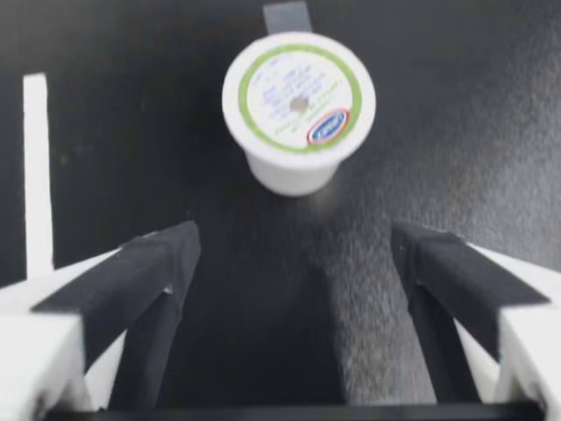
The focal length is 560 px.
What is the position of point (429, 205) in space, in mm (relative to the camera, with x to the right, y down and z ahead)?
(49, -1, 210)

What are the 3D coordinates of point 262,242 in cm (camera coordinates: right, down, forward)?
(-1.3, 1.3, 20.3)

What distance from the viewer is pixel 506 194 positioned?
21.2 centimetres

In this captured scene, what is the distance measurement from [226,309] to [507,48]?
15.6cm

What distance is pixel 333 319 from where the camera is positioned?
0.195 metres

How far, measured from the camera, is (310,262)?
0.201 meters

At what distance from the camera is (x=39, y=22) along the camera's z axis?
0.750 ft

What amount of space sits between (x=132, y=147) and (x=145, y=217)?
0.029 m

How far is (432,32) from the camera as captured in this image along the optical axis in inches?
9.22

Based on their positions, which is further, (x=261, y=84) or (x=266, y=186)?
(x=266, y=186)

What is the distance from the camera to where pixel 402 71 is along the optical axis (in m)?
0.228

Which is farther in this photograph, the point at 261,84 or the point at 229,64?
the point at 229,64

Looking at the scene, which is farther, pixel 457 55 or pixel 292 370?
pixel 457 55

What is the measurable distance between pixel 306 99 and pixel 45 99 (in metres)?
0.112

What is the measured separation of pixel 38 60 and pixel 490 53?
0.604 feet

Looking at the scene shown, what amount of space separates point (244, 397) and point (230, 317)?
0.027 m

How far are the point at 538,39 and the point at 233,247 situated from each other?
6.08 inches

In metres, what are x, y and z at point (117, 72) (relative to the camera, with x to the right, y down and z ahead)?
(-0.072, -0.054, 0.223)

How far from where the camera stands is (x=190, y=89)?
0.222m

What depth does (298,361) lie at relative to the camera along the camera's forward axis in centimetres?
19.0

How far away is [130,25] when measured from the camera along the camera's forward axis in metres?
0.230
